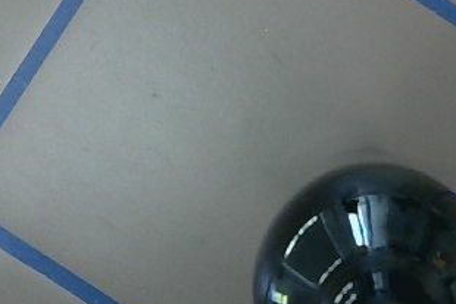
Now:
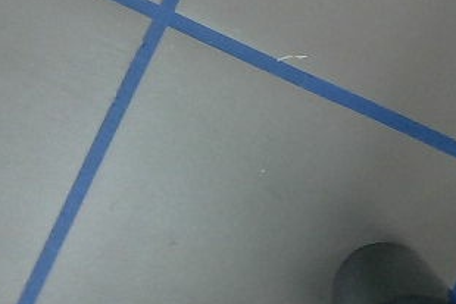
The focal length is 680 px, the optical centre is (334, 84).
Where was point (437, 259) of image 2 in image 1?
[448, 157]
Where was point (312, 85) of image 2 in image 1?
out of view
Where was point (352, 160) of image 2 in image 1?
[368, 33]
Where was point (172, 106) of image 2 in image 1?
out of view
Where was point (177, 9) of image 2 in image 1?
out of view
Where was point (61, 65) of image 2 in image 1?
out of view
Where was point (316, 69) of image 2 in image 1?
out of view
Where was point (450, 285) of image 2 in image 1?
out of view
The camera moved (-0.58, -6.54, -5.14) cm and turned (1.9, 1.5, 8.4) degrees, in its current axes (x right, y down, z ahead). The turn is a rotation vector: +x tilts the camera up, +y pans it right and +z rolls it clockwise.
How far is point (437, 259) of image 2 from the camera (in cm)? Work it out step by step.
Match in image 1: (448, 157)
Lens distortion: small
Corrected for the turn = (448, 157) rotated by (-1.9, -1.5, -8.4) degrees = (441, 163)
Shift in y = 163 - 259 = -96 px
Pixels from centre = 163 - 84 = 79 px
Depth = (focal length × move down - pixels from centre × move ahead) / shift = (680 × (-6.54) - 79 × (-5.14)) / (-96) = (-4447.2 - (-406.06)) / (-96) = -4041.14 / (-96) = 42.1 cm
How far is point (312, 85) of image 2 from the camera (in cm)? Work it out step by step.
Match in image 1: out of view, so can't triangulate
Depth by eye ≈ 42.9 cm
